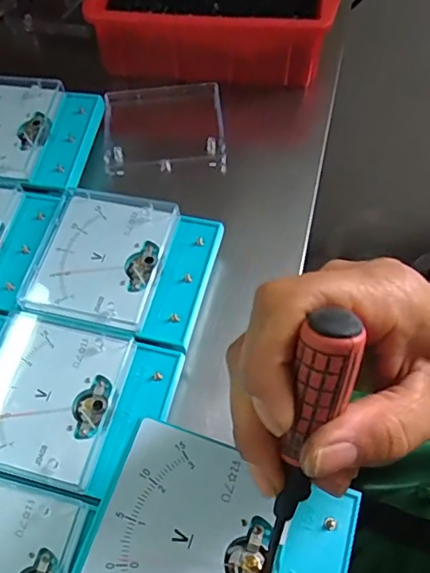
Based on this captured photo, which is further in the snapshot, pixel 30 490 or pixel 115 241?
pixel 115 241

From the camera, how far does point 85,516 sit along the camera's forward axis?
27.4cm

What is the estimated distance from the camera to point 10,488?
0.280 meters

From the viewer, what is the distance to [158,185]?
17.70 inches

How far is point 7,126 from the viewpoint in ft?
1.410

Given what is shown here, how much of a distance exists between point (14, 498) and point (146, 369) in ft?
0.346

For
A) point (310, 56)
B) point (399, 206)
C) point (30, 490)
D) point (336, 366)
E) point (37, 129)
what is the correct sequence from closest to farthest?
point (336, 366), point (30, 490), point (37, 129), point (310, 56), point (399, 206)

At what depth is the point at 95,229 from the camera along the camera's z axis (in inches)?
14.85

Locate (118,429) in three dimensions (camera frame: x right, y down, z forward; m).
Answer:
(-0.057, 0.085, 0.305)

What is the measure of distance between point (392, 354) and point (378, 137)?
727mm

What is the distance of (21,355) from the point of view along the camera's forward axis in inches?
12.77

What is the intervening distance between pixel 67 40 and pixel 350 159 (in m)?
0.496

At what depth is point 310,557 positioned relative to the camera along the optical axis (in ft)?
0.761

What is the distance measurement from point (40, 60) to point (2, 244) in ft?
0.798

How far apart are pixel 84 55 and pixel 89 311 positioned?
0.295 meters

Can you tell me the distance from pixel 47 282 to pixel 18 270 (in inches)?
1.05

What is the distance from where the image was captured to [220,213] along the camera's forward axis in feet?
1.439

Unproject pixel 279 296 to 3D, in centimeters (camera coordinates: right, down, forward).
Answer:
(1.9, 0.4, 16.1)

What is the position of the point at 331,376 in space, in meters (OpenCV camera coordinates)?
(0.033, 0.027, 0.156)

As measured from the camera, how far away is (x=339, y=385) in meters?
0.158

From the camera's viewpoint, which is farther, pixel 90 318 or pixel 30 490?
pixel 90 318

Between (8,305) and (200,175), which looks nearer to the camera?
(8,305)

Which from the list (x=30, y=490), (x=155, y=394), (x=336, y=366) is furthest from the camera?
(x=155, y=394)
